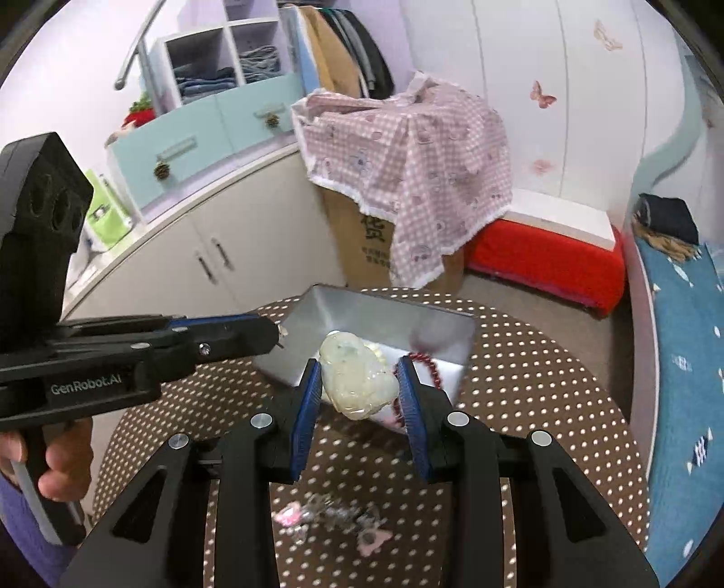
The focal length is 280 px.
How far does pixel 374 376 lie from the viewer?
11.8 centimetres

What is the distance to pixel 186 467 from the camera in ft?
0.179

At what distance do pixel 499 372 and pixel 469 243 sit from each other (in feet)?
3.601

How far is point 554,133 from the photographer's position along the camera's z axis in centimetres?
85.7

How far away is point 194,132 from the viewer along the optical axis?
65.4cm

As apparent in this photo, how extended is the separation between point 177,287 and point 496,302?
1.275 meters

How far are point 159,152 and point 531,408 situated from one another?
39.18 inches

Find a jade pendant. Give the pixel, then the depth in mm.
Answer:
(358, 378), 117 mm

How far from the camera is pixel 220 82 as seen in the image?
642mm

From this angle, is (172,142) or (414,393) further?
(172,142)

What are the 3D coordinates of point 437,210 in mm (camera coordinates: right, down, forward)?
(239, -272, 774)

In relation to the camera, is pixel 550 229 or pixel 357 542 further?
pixel 550 229

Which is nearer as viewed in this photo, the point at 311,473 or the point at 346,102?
the point at 311,473

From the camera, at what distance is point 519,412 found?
185mm

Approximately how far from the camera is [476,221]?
3.235ft

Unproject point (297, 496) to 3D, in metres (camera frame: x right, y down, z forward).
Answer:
(-0.045, 0.149, 0.173)

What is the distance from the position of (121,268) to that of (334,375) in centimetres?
77.0

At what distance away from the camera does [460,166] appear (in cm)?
80.1
